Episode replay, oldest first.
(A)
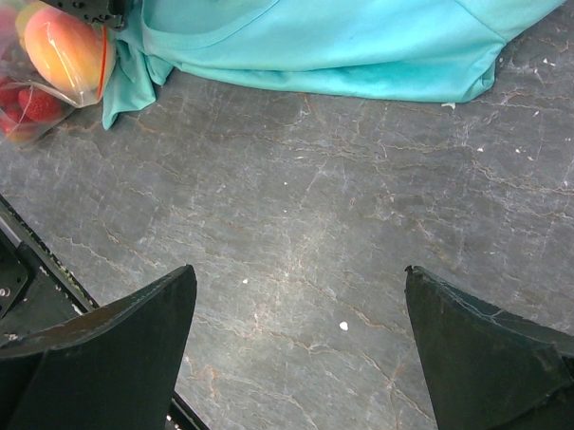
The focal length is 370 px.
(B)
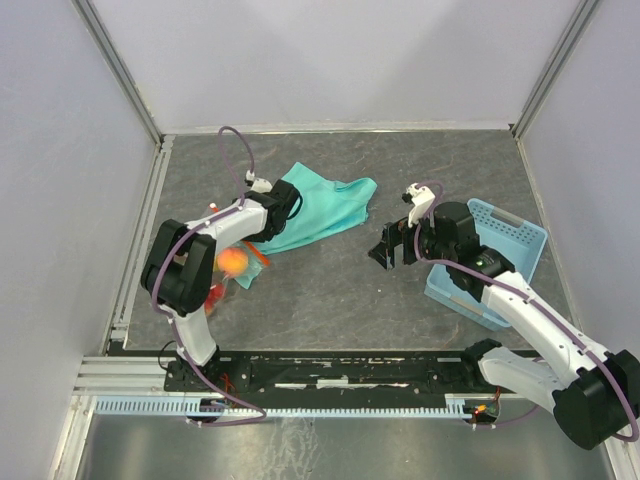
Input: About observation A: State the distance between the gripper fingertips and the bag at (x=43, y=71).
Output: 36.5 cm.
